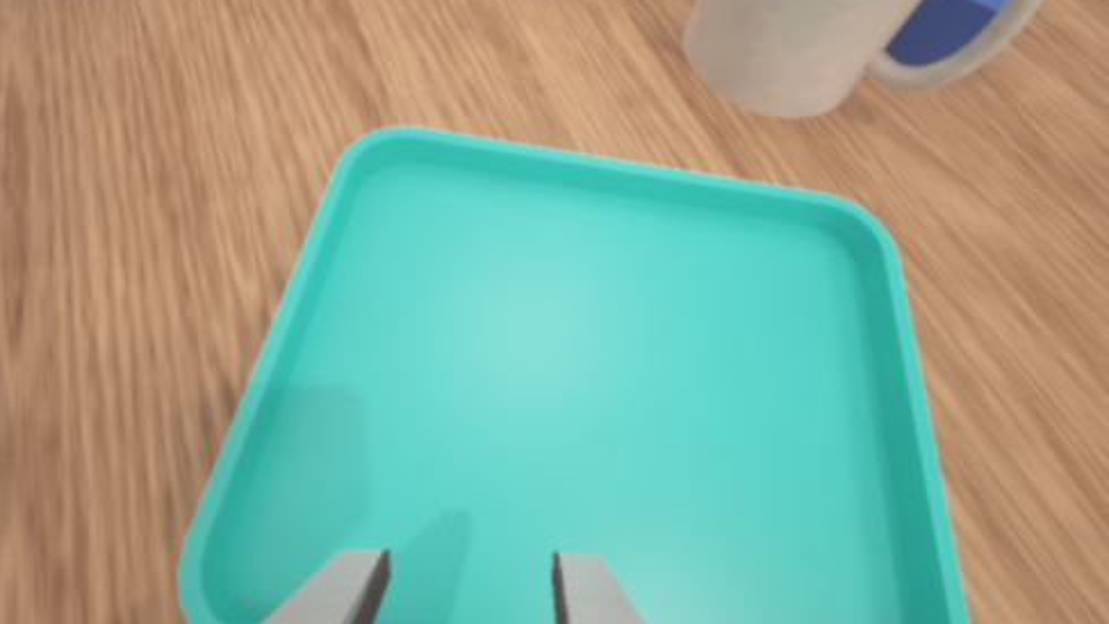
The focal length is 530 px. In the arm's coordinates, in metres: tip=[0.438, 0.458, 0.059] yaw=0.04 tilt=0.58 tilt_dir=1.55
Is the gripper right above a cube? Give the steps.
Cube: at (953, 10)
Spot straight below the gripper: (478, 562)
Error right in the picture ≈ 0.215 m
Error up in the picture ≈ 0.242 m
Picture right, in the arm's axes = (cos(yaw), sin(yaw)) = (cos(0.04), sin(0.04)) = (0.999, 0.040)
Picture up, in the arm's axes = (-sin(yaw), cos(yaw)) = (-0.040, 0.999)
Move = error right × picture right + error up × picture up = 0.215 × (0.999, 0.040) + 0.242 × (-0.040, 0.999) = (0.205, 0.250) m
Goal = tip + move = (0.438, 0.458) + (0.205, 0.250) = (0.643, 0.708) m
Distance to move = √(0.205² + 0.250²) = 0.323 m
Lined up (within 0.02 m)? 0.323 ≥ 0.02, so no
